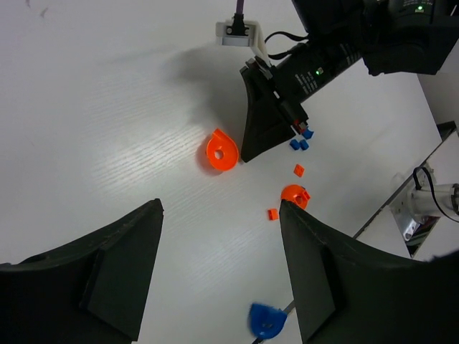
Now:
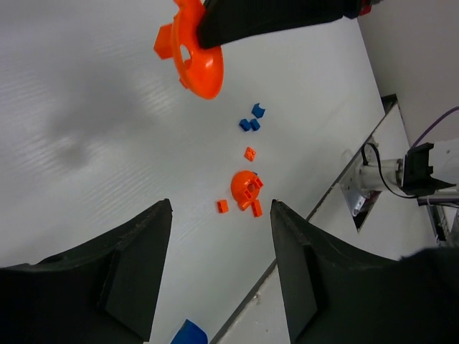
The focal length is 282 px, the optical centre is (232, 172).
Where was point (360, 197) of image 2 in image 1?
[413, 222]
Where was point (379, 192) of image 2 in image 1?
[435, 218]
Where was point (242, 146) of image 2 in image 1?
[292, 163]
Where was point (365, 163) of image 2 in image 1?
[418, 188]
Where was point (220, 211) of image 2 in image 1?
[270, 218]
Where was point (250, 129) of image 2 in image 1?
[299, 148]
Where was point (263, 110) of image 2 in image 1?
[312, 132]
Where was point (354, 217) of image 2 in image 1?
[407, 242]
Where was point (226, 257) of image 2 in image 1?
[274, 262]
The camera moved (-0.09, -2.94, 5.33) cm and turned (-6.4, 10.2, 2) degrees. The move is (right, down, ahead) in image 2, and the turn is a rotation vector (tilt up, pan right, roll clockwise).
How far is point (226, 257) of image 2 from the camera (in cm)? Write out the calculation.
Match in image 1: (274, 262)
Lens distortion: small
With the camera's turn undone = (274, 262) rotated by (6.4, -10.2, -2) degrees = (225, 227)
Parallax in y = 227 − 257 = -30 px
Pixels from centre = 227 − 172 = 55 px
Depth = (focal length × move down − pixels from centre × move ahead) ÷ parallax = (282 × (-2.94) − 55 × 5.33) ÷ (-30) = (-829.08 − 293.15) ÷ (-30) = -1122.23 ÷ (-30) = 37.4 cm
